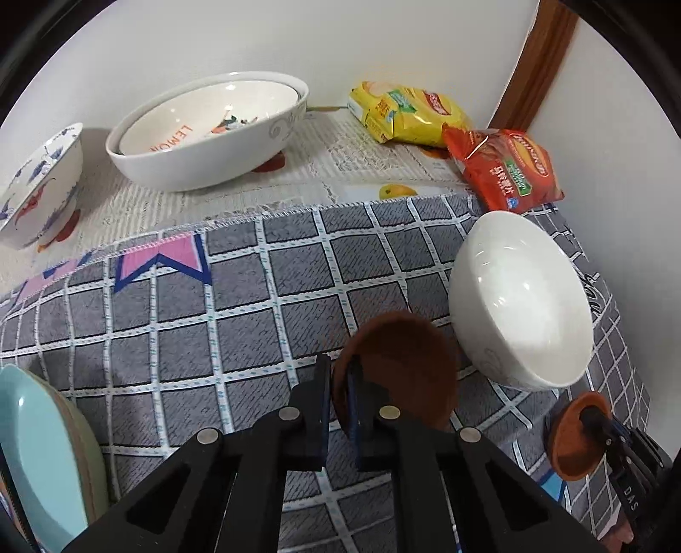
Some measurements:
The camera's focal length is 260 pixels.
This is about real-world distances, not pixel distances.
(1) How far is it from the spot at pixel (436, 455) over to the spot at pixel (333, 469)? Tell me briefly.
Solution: It's about 7.7 centimeters.
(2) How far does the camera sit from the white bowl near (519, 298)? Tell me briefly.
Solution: The depth is 16.4 centimeters.
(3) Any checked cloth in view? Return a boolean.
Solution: true
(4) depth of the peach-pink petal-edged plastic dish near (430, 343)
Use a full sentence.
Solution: I'd need a view that shows the peach-pink petal-edged plastic dish, and this one doesn't.
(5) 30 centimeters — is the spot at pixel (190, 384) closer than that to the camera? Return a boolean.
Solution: true
